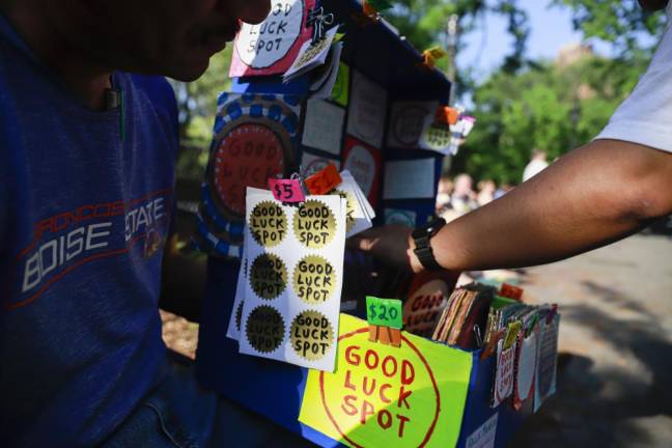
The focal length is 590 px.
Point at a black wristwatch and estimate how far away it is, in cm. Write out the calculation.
Location: (424, 243)
Opposite edges: (425, 269), (429, 221)
Span in the image = √((429 - 425)² + (269 - 221)²) = 48 px
True span ≈ 4.7 cm
Distance from the camera = focal length · true span / span in the image = 590 · 4.7 / 48 = 57.8 cm
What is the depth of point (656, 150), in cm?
45.8
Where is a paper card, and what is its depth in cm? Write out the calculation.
Location: (294, 280)
Opposite edges: (291, 363), (296, 207)
Span in the image = √((296 - 291)² + (363 - 207)²) = 156 px
True span ≈ 14.9 cm
Distance from the camera = focal length · true span / span in the image = 590 · 14.9 / 156 = 56.4 cm
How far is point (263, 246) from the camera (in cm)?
58.2
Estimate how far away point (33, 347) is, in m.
0.452
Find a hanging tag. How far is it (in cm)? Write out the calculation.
Location: (385, 320)
Opposite edges: (378, 298), (391, 344)
Span in the image = √((391 - 378)² + (344 - 298)²) = 48 px
True span ≈ 4.3 cm
Distance from the camera = focal length · true span / span in the image = 590 · 4.3 / 48 = 52.9 cm
